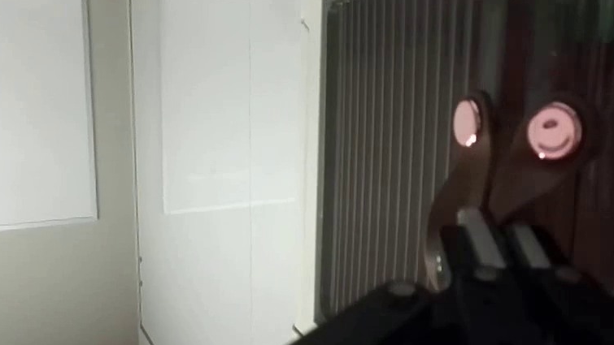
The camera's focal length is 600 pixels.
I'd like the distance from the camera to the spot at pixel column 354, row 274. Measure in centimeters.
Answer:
33 centimeters
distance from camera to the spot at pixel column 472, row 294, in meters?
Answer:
0.12 meters
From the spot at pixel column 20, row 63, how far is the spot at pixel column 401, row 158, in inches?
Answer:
82 inches
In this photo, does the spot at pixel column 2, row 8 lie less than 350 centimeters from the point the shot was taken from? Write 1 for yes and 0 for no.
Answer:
1
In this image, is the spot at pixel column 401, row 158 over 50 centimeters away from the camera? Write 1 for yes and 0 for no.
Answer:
0
